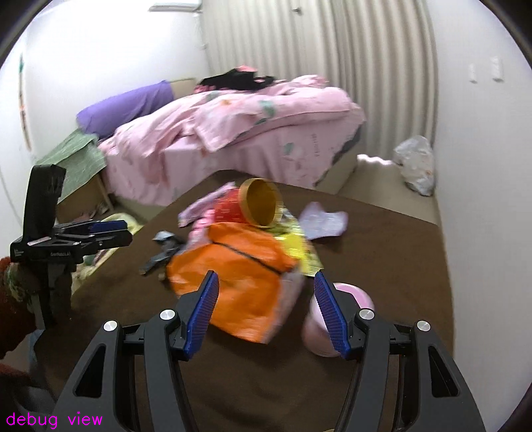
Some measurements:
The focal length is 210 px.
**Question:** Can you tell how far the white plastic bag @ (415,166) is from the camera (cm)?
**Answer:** 121.0

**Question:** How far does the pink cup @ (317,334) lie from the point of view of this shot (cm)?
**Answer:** 15.3

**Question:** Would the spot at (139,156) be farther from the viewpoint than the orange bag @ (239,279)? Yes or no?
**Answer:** yes

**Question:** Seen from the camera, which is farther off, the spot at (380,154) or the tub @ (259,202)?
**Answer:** spot at (380,154)

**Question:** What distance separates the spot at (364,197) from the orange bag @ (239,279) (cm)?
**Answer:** 131.8

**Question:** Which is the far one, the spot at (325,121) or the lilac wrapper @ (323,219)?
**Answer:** spot at (325,121)

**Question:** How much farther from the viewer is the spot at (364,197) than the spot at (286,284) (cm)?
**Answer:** 110.9

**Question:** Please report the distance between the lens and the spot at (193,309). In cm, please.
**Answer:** 8.1

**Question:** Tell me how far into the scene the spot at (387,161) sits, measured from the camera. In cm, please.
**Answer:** 176.0

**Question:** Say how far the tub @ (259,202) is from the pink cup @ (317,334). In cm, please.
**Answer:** 19.3

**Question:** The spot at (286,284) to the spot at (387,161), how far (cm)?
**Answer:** 210.4

